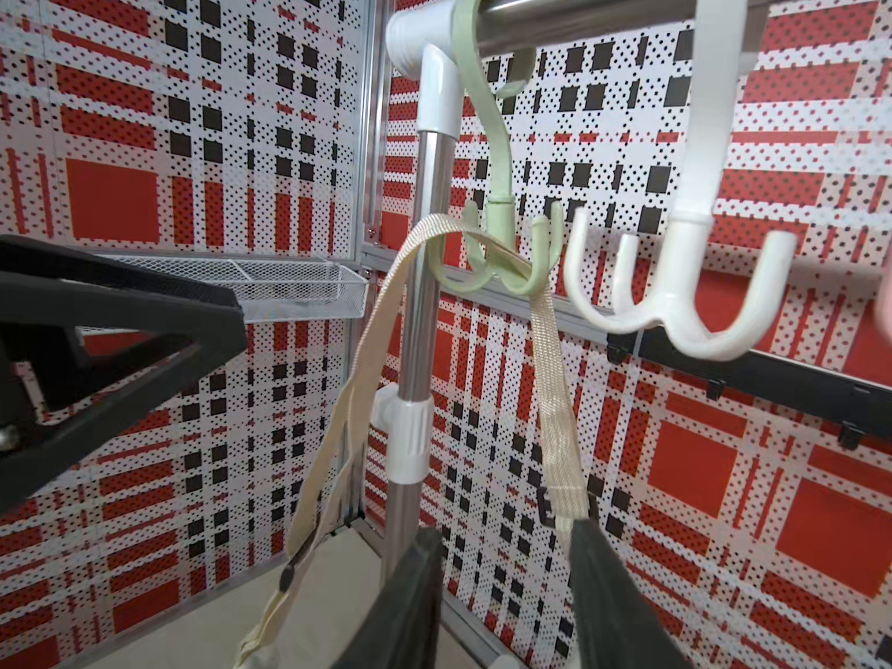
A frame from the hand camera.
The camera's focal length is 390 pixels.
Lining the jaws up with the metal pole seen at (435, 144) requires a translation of 3.8 centimetres to the left and 8.1 centimetres up.
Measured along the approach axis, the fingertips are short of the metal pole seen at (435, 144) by 16.5 centimetres.
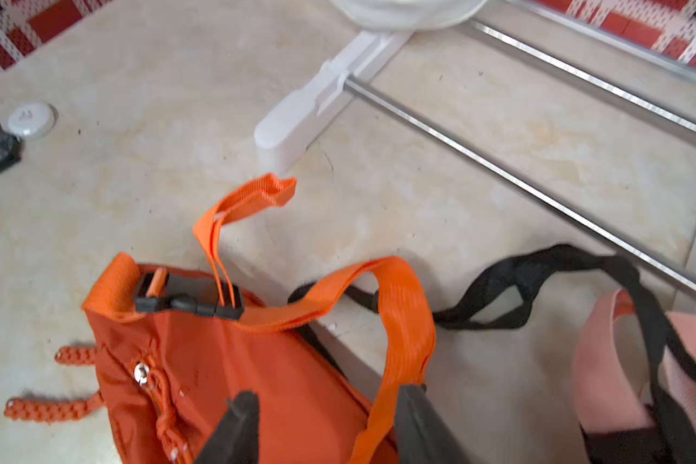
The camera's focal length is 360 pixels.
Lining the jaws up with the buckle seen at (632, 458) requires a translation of 16.6 centimetres to the right and 11.2 centimetres down.
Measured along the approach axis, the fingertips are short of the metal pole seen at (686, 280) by 17.1 centimetres.
